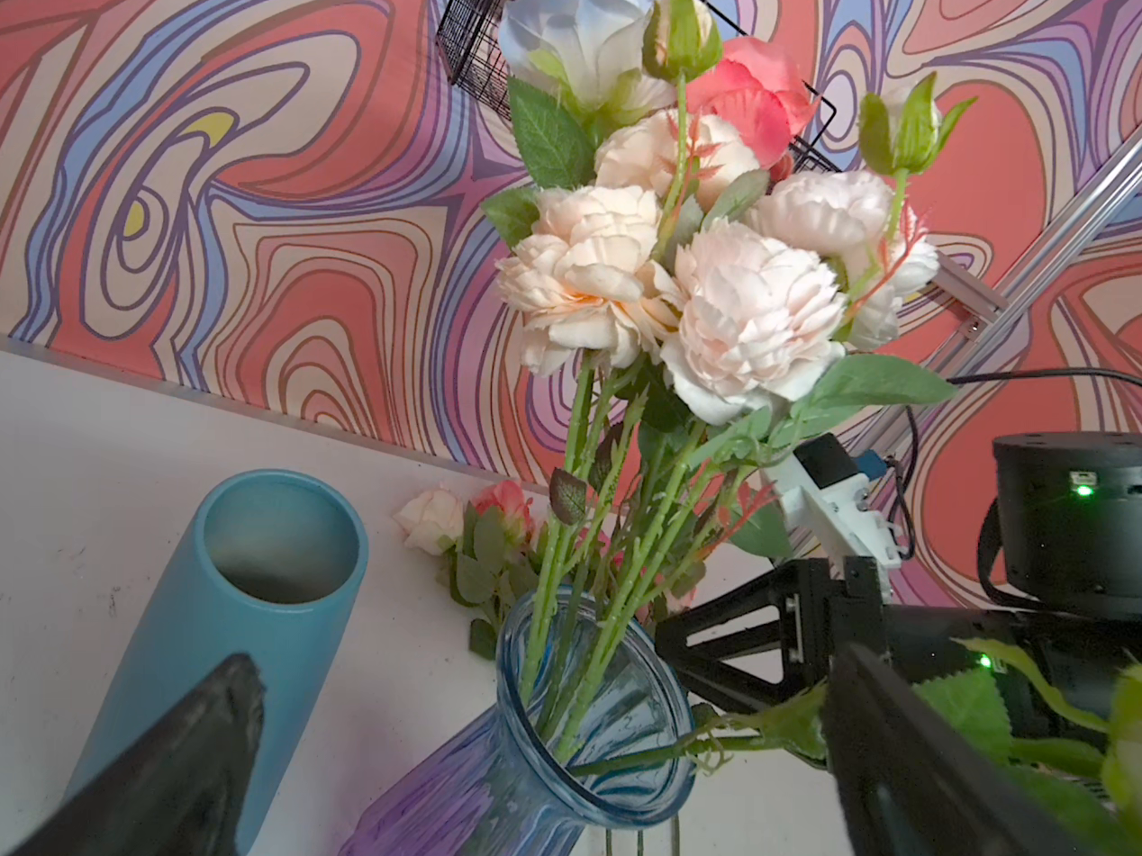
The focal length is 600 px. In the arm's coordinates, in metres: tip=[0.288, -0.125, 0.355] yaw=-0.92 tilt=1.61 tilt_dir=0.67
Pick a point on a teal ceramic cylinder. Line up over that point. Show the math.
Teal ceramic cylinder: at (266, 571)
Going straight down, the gripper lands: below the picture
Offset right in the picture ≈ -0.045 m
Offset up in the picture ≈ 0.160 m
Picture right, in the arm's axes = (cos(yaw), sin(yaw)) = (cos(-0.92), sin(-0.92)) = (0.606, -0.796)
Picture up, in the arm's axes = (-sin(yaw), cos(yaw)) = (0.796, 0.606)
Move = offset right · picture right + offset up · picture up = -0.045 · (0.606, -0.796) + 0.160 · (0.796, 0.606) = (0.100, 0.133) m
Goal = tip + move = (0.288, -0.125) + (0.100, 0.133) = (0.388, 0.008) m
Distance to move = √(0.100² + 0.133²) = 0.166 m
Lined up before the move (within 0.02 m)? 0.166 ≥ 0.02, so no
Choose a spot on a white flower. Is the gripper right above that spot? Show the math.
White flower: at (752, 349)
Going straight down, the gripper lands: below the picture
Offset right in the picture ≈ 0.057 m
Offset up in the picture ≈ 0.108 m
Picture right, in the arm's axes = (cos(yaw), sin(yaw)) = (cos(-0.92), sin(-0.92)) = (0.606, -0.796)
Picture up, in the arm's axes = (-sin(yaw), cos(yaw)) = (0.796, 0.606)
Move = offset right · picture right + offset up · picture up = 0.057 · (0.606, -0.796) + 0.108 · (0.796, 0.606) = (0.121, 0.020) m
Goal = tip + move = (0.288, -0.125) + (0.121, 0.020) = (0.409, -0.105) m
Distance to move = √(0.121² + 0.020²) = 0.123 m
Lined up (within 0.02 m)? 0.123 ≥ 0.02, so no
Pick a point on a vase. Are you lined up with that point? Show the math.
Vase: at (482, 818)
Going straight down, the gripper lands: below the picture
Offset right in the picture ≈ 0.087 m
Offset up in the picture ≈ 0.102 m
Picture right, in the arm's axes = (cos(yaw), sin(yaw)) = (cos(-0.92), sin(-0.92)) = (0.606, -0.796)
Picture up, in the arm's axes = (-sin(yaw), cos(yaw)) = (0.796, 0.606)
Move = offset right · picture right + offset up · picture up = 0.087 · (0.606, -0.796) + 0.102 · (0.796, 0.606) = (0.134, -0.007) m
Goal = tip + move = (0.288, -0.125) + (0.134, -0.007) = (0.422, -0.132) m
Distance to move = √(0.134² + (-0.007)²) = 0.134 m
Lined up (within 0.02 m)? 0.134 ≥ 0.02, so no
